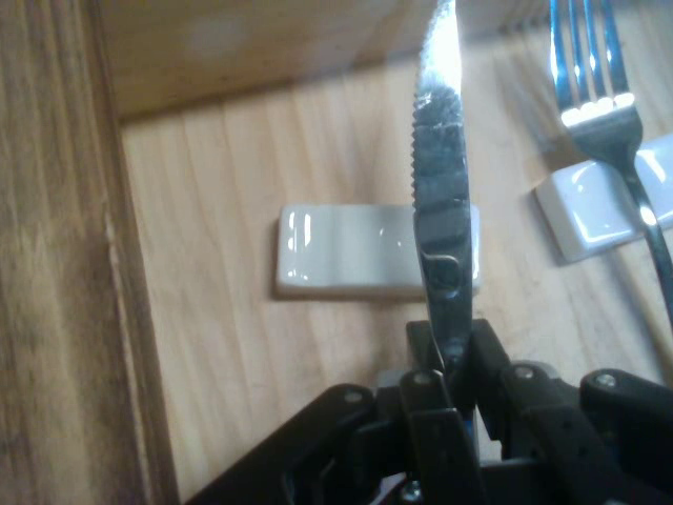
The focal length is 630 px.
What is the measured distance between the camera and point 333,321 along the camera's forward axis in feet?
0.807

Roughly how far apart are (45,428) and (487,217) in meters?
0.178

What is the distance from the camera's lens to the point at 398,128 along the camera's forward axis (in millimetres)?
264

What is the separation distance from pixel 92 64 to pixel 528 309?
0.567ft

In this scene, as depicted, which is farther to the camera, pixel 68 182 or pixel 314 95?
pixel 314 95

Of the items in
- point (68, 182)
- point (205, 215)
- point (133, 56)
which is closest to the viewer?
point (68, 182)

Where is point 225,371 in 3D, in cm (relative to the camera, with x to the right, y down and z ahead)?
(-4.3, 4.6, 24.3)

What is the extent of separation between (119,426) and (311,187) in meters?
0.146

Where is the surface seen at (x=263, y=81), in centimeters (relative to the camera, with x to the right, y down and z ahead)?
(-3.1, -7.1, 26.5)

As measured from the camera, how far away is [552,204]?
0.243 m

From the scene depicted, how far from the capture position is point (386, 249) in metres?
0.235

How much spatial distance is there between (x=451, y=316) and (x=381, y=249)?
0.070m

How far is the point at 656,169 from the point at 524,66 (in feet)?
0.227

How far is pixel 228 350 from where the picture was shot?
245mm

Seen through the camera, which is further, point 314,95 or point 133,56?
point 314,95

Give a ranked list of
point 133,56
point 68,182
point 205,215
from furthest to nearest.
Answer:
point 205,215
point 133,56
point 68,182

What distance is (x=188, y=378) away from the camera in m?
0.243

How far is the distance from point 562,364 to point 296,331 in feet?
0.330

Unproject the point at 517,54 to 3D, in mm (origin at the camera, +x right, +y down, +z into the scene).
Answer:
(76, -83, 270)

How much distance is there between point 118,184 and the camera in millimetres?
151

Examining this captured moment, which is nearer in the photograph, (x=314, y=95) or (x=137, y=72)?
(x=137, y=72)

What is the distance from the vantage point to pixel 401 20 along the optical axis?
0.248 metres

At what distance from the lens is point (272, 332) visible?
246 millimetres
